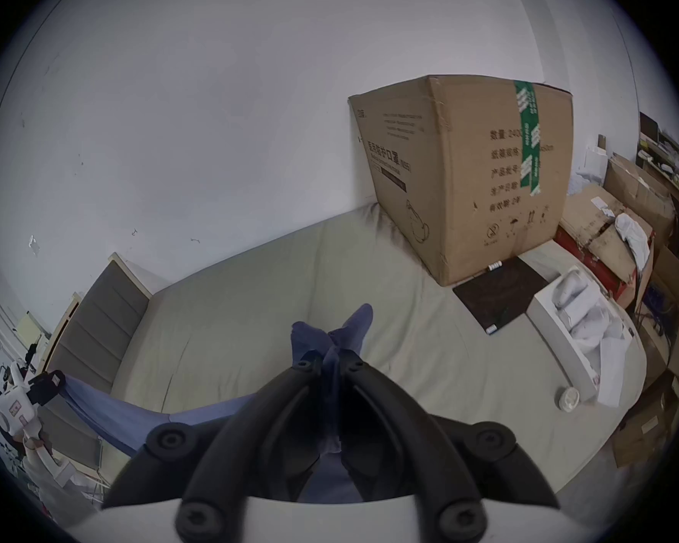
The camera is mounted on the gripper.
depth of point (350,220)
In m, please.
0.948
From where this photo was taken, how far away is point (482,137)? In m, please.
0.310
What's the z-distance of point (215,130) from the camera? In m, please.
0.665
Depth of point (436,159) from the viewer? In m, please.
0.371
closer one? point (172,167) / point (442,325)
point (442,325)
